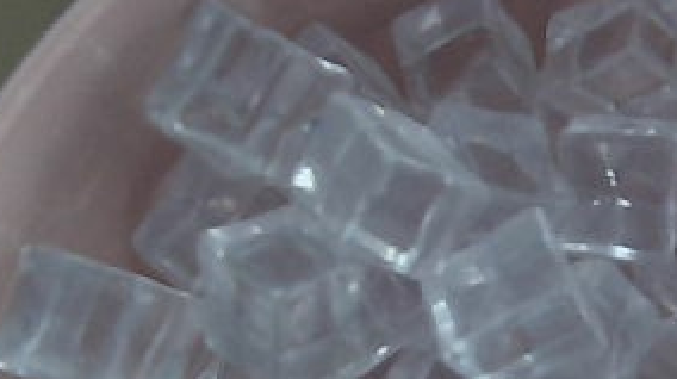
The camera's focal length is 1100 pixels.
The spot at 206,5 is 9 cm above the table.
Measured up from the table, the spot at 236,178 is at 7 cm.
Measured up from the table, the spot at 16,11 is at 0 cm.
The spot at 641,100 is 6 cm above the table.
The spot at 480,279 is 7 cm above the table.
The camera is 25 cm above the table.
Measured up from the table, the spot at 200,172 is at 7 cm.
